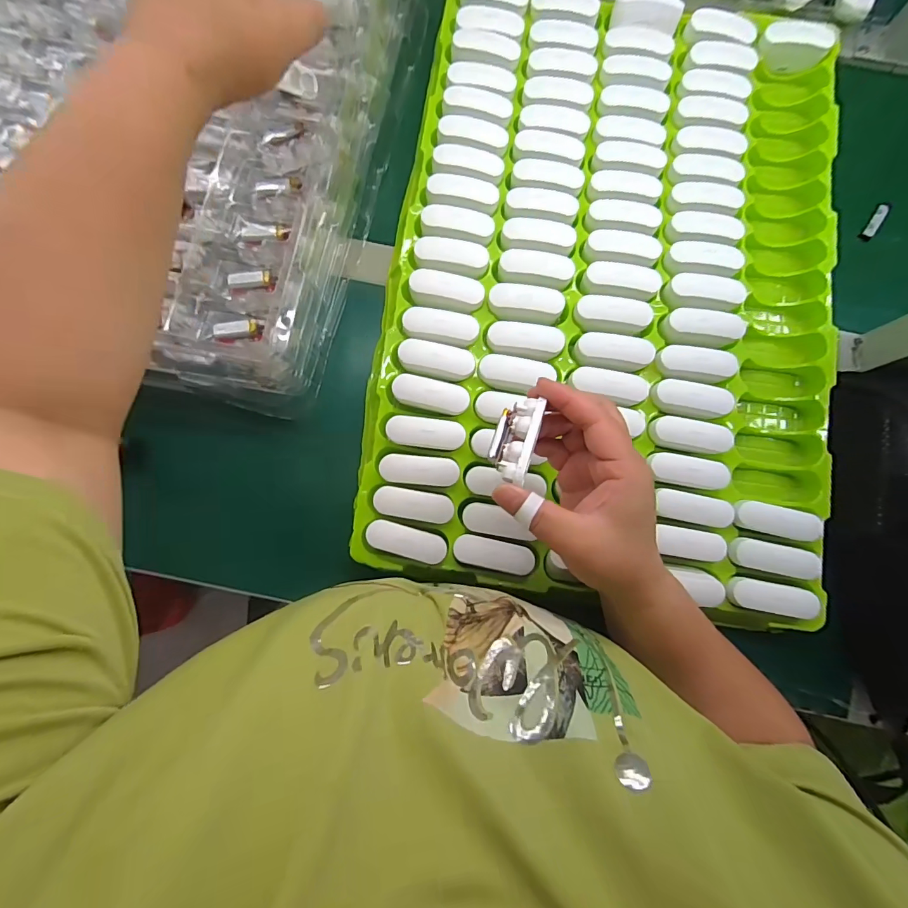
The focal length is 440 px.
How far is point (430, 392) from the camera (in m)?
0.359
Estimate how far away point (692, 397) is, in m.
0.367
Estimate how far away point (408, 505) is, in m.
0.353
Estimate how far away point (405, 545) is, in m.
0.349
